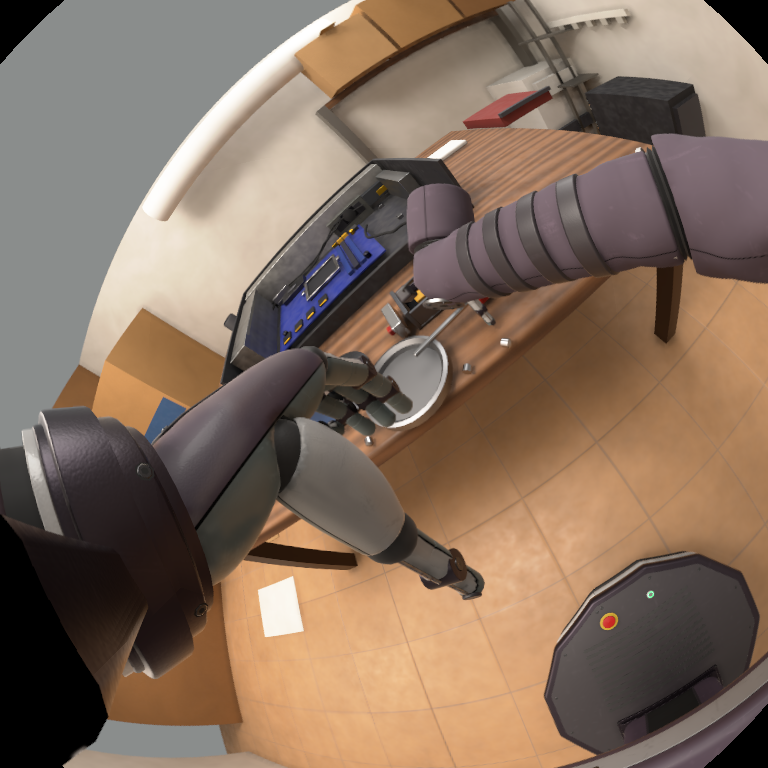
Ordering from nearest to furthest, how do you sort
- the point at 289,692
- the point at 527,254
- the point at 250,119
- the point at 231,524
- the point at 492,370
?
the point at 231,524 < the point at 527,254 < the point at 492,370 < the point at 289,692 < the point at 250,119

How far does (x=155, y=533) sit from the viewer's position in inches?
1.46

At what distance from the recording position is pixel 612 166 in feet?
0.33

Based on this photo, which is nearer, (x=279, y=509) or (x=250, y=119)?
(x=279, y=509)

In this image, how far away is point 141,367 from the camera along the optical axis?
1613 millimetres

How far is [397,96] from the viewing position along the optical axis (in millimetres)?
1434

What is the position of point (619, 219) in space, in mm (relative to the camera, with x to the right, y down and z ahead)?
(127, -89, 110)

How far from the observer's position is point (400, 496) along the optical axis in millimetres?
1310

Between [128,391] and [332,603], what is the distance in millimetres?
1877

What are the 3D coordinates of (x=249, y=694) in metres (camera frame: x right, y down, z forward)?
(-0.957, 2.210, 1.154)

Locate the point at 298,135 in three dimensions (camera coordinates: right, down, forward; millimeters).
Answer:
(-579, -1682, 1492)

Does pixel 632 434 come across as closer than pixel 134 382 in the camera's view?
Yes

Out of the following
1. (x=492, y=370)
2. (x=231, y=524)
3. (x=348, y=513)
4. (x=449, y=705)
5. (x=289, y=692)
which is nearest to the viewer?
(x=231, y=524)

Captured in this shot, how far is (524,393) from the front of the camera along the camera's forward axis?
114.6 cm

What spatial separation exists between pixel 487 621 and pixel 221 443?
1.18m

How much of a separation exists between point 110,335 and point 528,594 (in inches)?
132.98

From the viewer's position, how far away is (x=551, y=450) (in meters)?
0.97

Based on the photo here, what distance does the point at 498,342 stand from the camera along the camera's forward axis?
1.561 feet

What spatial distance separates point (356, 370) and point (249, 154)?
2.22m

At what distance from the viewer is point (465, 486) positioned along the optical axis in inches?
44.63

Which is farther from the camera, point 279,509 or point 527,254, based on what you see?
point 279,509

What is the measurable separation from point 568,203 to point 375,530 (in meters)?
0.19

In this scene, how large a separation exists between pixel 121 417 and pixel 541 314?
258.7 centimetres
